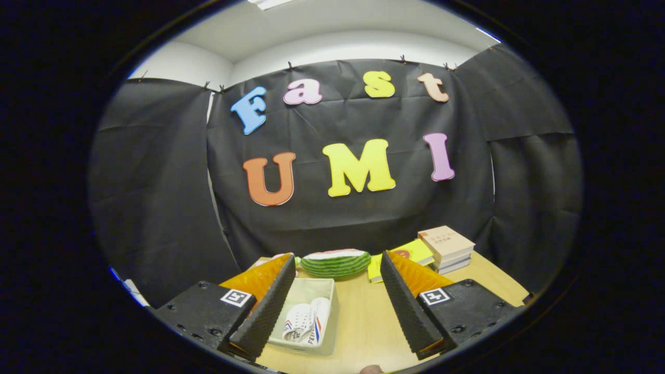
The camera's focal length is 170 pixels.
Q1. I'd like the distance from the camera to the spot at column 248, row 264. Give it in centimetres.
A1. about 91.9cm

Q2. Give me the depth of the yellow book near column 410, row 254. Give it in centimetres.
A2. about 60.2cm

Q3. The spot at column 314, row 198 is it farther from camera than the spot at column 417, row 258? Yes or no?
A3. yes

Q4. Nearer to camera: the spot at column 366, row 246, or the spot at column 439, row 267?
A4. the spot at column 439, row 267

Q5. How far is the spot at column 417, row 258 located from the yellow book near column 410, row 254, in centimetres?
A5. about 5.2cm

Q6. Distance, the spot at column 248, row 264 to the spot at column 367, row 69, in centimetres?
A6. about 172.8cm

